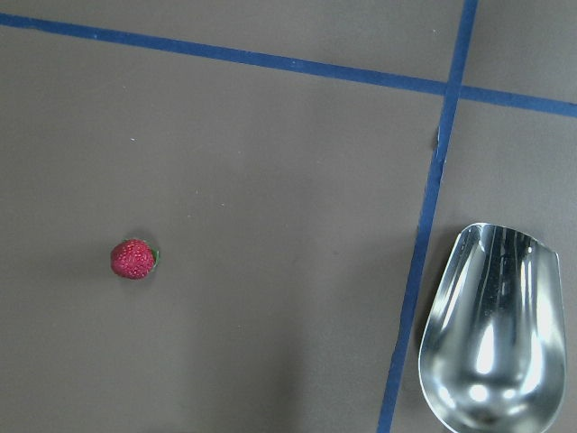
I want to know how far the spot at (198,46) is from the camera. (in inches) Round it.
13 inches
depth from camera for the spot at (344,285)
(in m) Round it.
0.32 metres
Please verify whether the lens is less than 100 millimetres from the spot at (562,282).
nope
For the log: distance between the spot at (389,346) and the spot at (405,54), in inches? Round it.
9 inches
